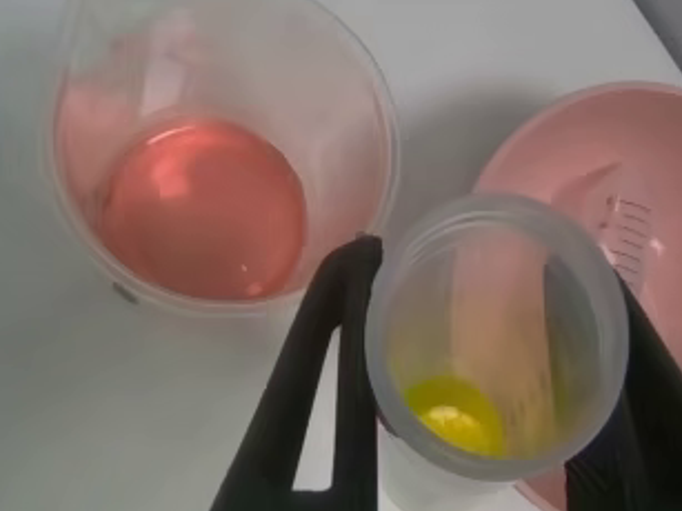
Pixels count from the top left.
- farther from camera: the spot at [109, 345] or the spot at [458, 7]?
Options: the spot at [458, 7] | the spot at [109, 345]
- the spot at [458, 7]
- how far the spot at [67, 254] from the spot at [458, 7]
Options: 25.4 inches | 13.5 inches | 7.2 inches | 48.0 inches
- 7.2 inches
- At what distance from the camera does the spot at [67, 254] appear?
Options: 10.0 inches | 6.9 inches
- 10.0 inches
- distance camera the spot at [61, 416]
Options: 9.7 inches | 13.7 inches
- 9.7 inches
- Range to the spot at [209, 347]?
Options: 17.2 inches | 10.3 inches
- 10.3 inches
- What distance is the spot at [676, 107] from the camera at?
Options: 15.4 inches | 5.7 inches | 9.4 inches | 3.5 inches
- 9.4 inches
